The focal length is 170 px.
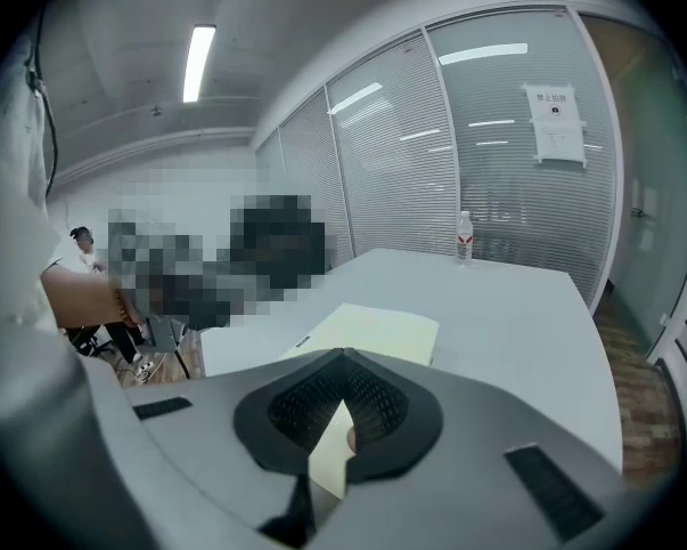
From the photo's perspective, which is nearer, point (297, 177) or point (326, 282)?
point (326, 282)

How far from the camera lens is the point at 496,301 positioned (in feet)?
1.309

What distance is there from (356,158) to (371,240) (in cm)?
78.2

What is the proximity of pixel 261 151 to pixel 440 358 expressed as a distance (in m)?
3.523

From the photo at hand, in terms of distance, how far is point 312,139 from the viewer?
1.613 meters

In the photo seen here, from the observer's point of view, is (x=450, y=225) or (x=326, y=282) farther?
(x=450, y=225)

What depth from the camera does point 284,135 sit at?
74.35 inches

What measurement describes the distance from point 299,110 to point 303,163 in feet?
2.262

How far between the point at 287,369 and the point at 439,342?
357 mm

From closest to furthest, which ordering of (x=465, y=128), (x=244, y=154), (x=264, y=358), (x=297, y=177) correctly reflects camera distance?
1. (x=264, y=358)
2. (x=465, y=128)
3. (x=297, y=177)
4. (x=244, y=154)

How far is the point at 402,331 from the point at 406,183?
123.1 cm

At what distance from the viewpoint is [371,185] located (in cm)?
139.2

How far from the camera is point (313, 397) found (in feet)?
0.262

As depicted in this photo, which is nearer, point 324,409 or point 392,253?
point 324,409

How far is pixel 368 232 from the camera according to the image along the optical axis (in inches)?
63.89

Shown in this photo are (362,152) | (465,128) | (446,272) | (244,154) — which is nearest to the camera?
(446,272)

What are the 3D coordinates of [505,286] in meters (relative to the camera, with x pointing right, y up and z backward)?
(0.534, -0.044, -0.445)

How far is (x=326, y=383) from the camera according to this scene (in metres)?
0.090

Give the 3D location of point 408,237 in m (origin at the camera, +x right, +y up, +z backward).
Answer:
(0.538, 0.305, -1.358)

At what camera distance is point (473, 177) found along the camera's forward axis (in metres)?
0.843

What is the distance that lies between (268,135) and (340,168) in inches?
66.99

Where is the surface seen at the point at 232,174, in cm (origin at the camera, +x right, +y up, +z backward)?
(-202.0, 181.6, -255.4)

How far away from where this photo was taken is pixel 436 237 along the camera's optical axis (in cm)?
118.5
